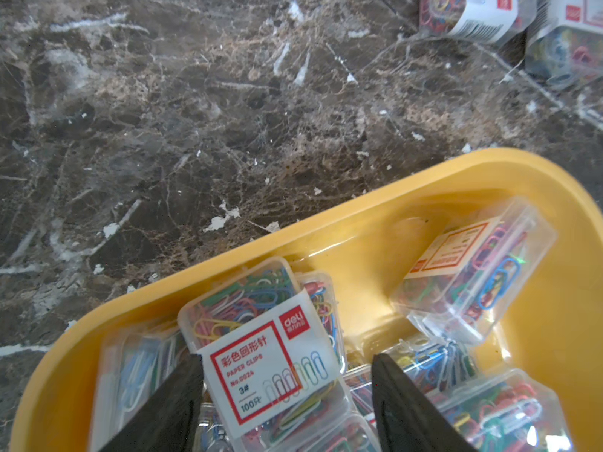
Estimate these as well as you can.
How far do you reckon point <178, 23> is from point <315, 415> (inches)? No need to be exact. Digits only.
9
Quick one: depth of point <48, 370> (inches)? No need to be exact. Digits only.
3
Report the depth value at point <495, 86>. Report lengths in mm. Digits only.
194
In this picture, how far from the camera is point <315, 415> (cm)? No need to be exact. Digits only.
11
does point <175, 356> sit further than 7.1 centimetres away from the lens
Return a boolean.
true
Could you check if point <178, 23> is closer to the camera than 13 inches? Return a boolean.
true
